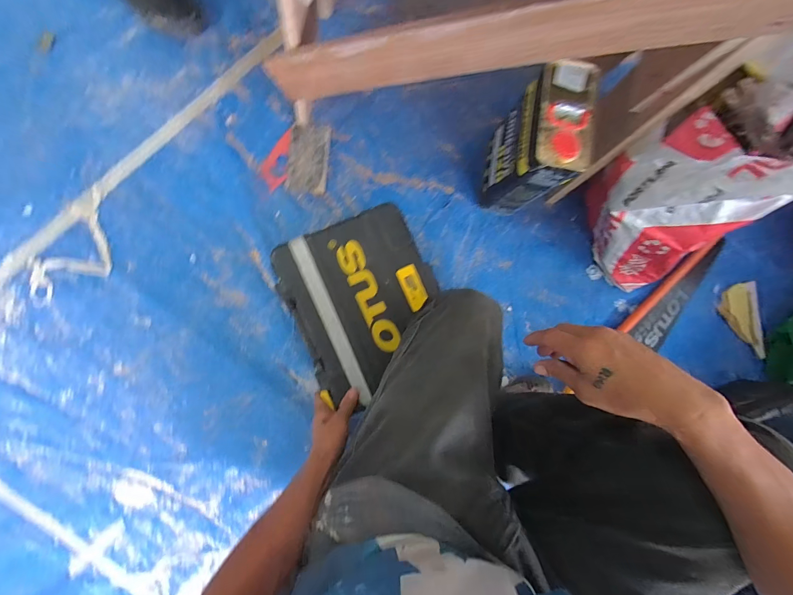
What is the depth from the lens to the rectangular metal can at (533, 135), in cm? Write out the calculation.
Edges: (557, 60), (531, 201)
Actual span parallel to the image plane ≈ 26.5 cm
Apparent span = √((557 − 531)² + (201 − 60)²) = 143 px
Focal length ≈ 340 px
Depth = focal length × actual span / apparent span = 340 × 26.5 / 143 = 63.0 cm
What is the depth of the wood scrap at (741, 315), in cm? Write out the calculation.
Edges: (748, 281), (760, 359)
Actual span parallel to the image plane ≈ 18.6 cm
Apparent span = √((760 − 748)² + (359 − 281)²) = 79 px
Depth = focal length × actual span / apparent span = 340 × 18.6 / 79 = 80.1 cm
